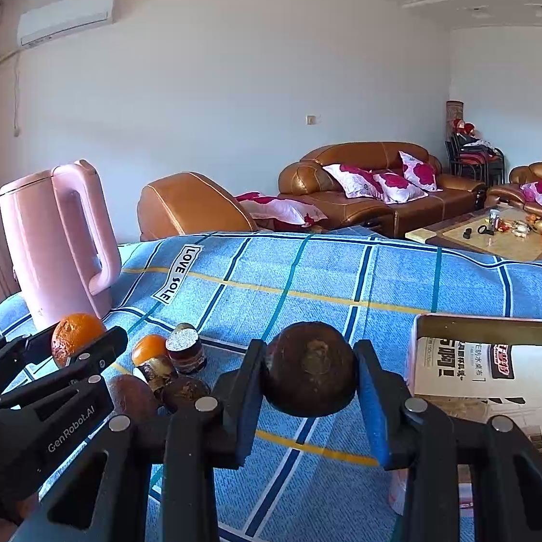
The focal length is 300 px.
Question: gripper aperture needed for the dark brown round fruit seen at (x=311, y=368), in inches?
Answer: Roughly 1.3 inches.

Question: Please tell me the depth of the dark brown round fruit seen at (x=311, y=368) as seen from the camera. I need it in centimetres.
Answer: Estimated at 9.9 centimetres.

